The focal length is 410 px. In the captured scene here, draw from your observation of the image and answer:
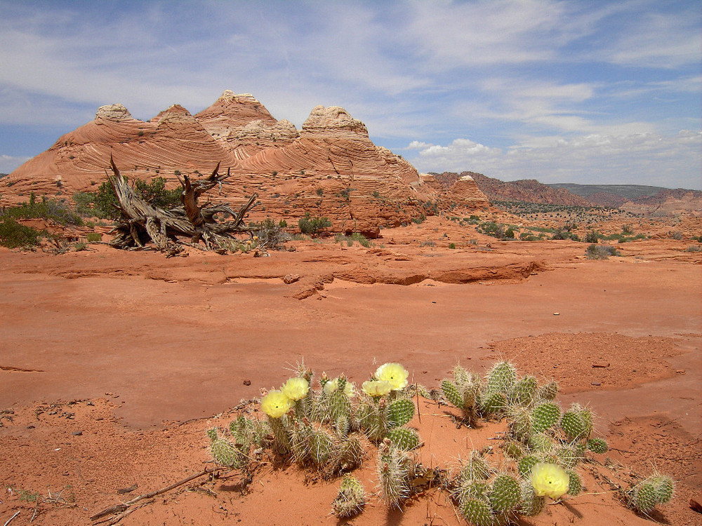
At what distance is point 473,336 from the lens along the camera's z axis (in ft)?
20.6

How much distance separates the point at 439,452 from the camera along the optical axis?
92.6 inches

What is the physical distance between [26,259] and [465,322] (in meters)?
11.7

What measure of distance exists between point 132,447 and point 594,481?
3.12 m

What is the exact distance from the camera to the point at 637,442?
3.50 meters

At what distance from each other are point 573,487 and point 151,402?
10.9 feet

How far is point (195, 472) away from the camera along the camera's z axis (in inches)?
99.2

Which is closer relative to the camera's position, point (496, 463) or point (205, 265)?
point (496, 463)

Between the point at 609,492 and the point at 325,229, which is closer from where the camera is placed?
the point at 609,492

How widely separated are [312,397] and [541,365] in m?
3.62

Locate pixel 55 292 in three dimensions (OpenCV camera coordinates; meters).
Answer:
(-5.59, 0.56, 7.67)

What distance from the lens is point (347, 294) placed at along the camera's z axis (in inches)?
352

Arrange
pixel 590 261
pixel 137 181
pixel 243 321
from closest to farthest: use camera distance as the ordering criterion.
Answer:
pixel 243 321, pixel 590 261, pixel 137 181

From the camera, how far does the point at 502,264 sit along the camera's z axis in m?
11.7

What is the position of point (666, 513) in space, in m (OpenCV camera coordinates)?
(2.04, 1.62, 2.62)

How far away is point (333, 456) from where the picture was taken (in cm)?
214

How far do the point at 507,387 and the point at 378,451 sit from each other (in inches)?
50.9

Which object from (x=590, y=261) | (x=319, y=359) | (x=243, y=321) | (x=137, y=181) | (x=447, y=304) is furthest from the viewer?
(x=137, y=181)

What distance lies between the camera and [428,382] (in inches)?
172

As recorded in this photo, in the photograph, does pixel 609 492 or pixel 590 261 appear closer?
pixel 609 492

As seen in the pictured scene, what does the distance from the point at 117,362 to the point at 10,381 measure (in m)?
0.94

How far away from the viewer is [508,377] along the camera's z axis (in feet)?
9.45

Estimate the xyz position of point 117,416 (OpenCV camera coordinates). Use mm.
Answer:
(-1935, 1271, 3363)
